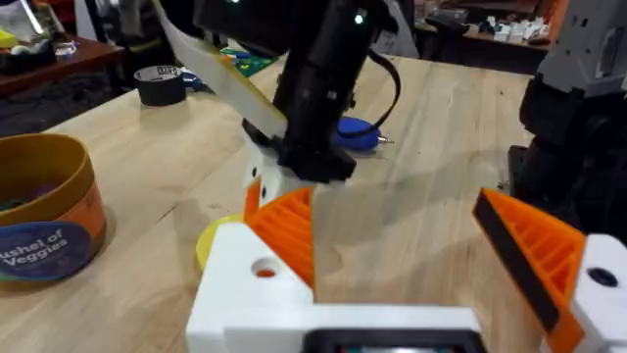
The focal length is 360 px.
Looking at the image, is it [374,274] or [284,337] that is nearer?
[284,337]

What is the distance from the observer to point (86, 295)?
1.093 ft

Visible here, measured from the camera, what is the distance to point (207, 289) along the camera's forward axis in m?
0.120

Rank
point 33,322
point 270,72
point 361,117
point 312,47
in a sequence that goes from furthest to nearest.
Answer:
point 270,72
point 361,117
point 33,322
point 312,47

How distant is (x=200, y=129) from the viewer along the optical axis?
1.967ft

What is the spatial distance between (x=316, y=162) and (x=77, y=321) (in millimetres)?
255

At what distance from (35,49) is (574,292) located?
144.5cm

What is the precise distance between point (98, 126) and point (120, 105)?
8.5 centimetres

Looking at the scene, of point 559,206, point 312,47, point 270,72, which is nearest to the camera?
point 312,47

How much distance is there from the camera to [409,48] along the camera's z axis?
67.36 inches

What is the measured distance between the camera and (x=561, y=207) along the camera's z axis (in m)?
0.402

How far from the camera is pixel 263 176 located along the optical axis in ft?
0.916

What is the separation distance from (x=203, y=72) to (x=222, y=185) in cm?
26.5

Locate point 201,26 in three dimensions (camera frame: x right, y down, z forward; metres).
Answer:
(-0.068, -0.095, 0.223)

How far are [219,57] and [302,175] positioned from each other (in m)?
0.097

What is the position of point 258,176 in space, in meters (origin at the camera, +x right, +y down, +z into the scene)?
(-0.045, -0.003, 0.306)

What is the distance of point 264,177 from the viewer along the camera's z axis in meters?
0.278

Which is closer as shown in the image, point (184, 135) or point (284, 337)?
point (284, 337)

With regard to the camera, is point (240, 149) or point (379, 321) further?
point (240, 149)

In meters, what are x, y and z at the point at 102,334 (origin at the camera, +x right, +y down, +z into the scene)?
(-0.177, 0.131, 0.303)

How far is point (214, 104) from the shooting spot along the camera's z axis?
0.680 m

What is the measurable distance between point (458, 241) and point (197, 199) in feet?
1.031

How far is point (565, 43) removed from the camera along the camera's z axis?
336 millimetres
